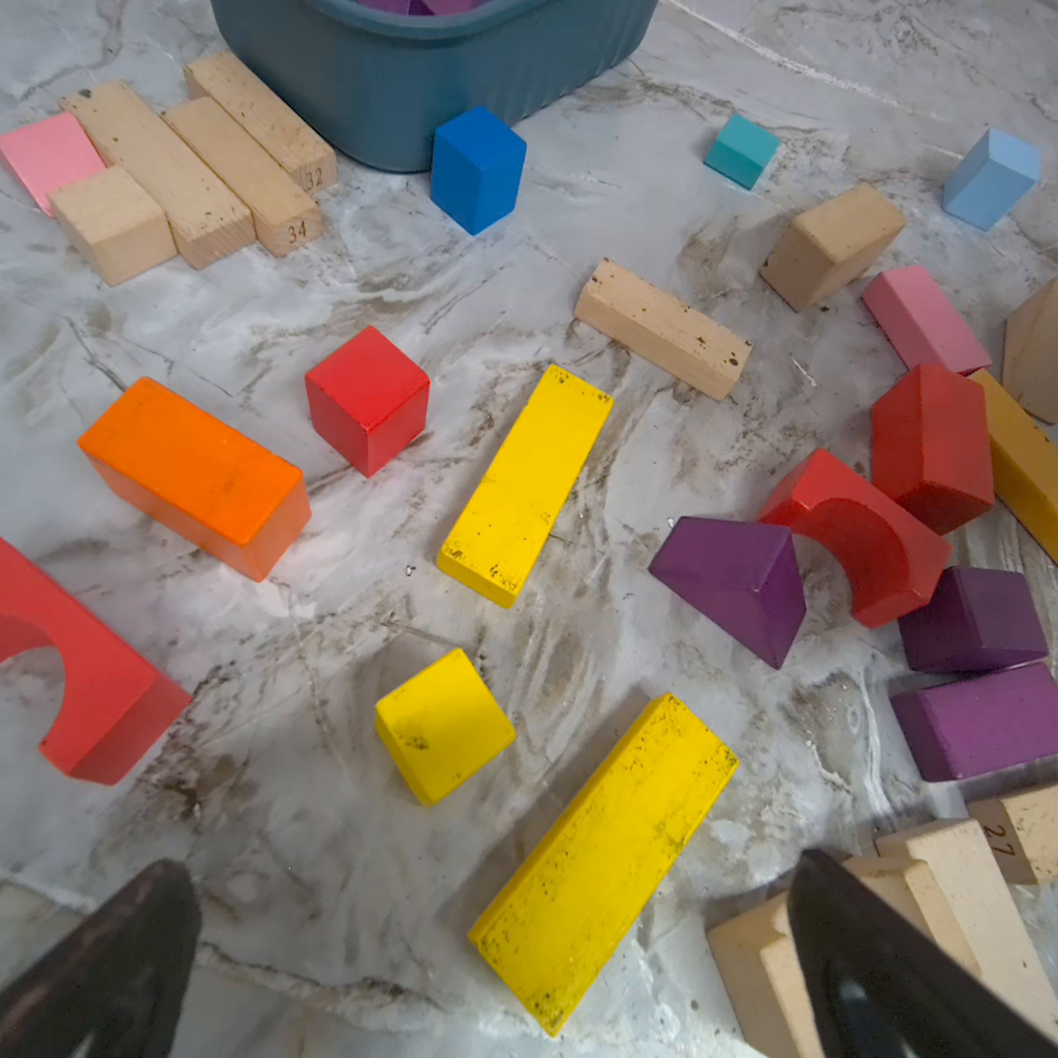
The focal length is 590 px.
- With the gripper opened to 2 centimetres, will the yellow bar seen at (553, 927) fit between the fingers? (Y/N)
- N
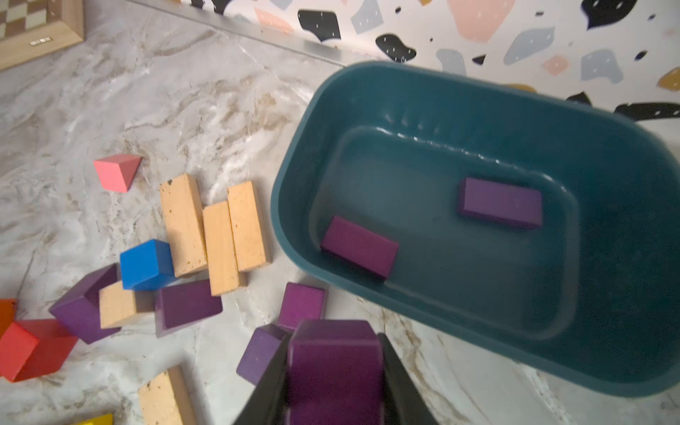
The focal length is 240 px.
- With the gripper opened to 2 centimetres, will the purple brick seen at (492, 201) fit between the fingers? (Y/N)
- N
